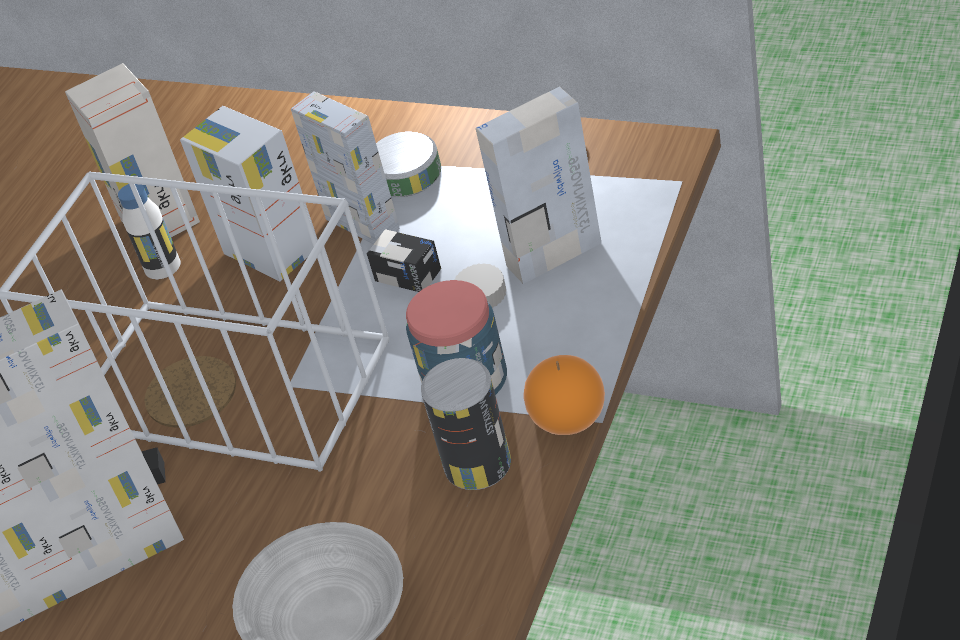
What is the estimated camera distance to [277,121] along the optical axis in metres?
2.070

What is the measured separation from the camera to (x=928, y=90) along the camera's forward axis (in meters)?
2.873

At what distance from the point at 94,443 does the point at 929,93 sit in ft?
6.074

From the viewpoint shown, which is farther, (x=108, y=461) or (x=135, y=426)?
(x=135, y=426)

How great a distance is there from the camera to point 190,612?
5.065 ft

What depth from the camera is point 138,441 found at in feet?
5.625

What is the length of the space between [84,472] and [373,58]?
86.8 centimetres

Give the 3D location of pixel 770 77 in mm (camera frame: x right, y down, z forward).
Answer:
(522, -436, 2976)

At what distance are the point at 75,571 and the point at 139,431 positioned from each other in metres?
0.203

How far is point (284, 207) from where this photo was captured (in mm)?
1814

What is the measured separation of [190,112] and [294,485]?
0.673 m

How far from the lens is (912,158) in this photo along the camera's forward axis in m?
2.756

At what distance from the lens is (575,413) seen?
157.1cm

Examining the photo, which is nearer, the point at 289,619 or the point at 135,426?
the point at 289,619

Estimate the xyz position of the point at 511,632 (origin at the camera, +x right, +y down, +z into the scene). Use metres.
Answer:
(0.028, 0.277, 1.465)

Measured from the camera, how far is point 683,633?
7.141 feet

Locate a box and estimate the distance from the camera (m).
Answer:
[540,184], 1.708 m

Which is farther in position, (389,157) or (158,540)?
(389,157)
